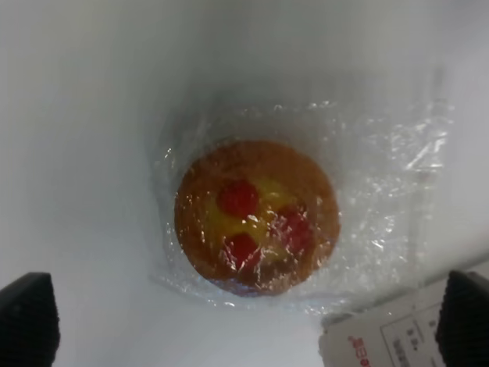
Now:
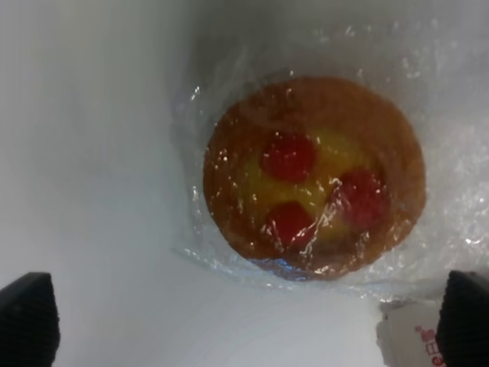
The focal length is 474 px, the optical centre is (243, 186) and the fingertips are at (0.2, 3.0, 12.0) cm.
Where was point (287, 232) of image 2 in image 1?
[239, 256]
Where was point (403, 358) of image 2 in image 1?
[339, 362]
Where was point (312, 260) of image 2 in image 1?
[260, 278]
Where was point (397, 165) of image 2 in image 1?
[314, 202]
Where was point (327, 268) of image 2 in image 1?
[271, 284]
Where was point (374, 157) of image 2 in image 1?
[298, 197]
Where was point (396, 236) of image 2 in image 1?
[320, 257]
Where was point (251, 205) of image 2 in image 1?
[211, 236]
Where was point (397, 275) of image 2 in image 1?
[324, 289]
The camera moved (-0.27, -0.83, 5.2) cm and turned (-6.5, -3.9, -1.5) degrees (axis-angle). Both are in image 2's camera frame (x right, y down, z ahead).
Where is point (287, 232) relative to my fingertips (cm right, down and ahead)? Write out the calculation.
Same point in image 1: (239, 256)
Lens distortion: small
Corrected for the turn = (239, 256) rotated by (6.5, 3.9, 1.5) degrees = (270, 202)
Parallax in y = 202 - 232 = -30 px
Pixels from centre = 202 - 186 = 16 px
Depth = (focal length * move down - pixels from centre * move ahead) / parallax = (474 * (-0.83) - 16 * 5.2) / (-30) = (-393.42 - 83.2) / (-30) = -476.62 / (-30) = 15.9 cm
Right of the camera = (x - centre x) * depth / focal length = (287 - 243) * 15.9 / 474 = 1.5 cm
Down from the camera = (y - centre y) * depth / focal length = (232 - 186) * 15.9 / 474 = 1.5 cm
From the fingertips = (right, down, depth) - fingertips = (1.5, 1.5, 15.9) - (0.2, 3.0, 12.0) = (1.3, -1.5, 3.9) cm
Between the fingers? no
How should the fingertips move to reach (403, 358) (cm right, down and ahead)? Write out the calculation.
Same point in image 1: (339, 362)
Lens distortion: small
Corrected for the turn = (339, 362) rotated by (6.5, 3.9, 1.5) degrees = (365, 308)
Parallax in y = 308 - 358 = -50 px
Pixels from centre = 308 - 186 = 122 px
Depth = (focal length * move down - pixels from centre * move ahead) / parallax = (474 * (-0.83) - 122 * 5.2) / (-50) = (-393.42 - 634.4) / (-50) = -1027.82 / (-50) = 20.6 cm
Right of the camera ~ 6.8 cm
Down from the camera ~ 7.4 cm
From the fingertips = (right, down, depth) - fingertips = (6.8, 7.4, 20.6) - (0.2, 3.0, 12.0) = (6.6, 4.4, 8.6) cm
Between the fingers? no
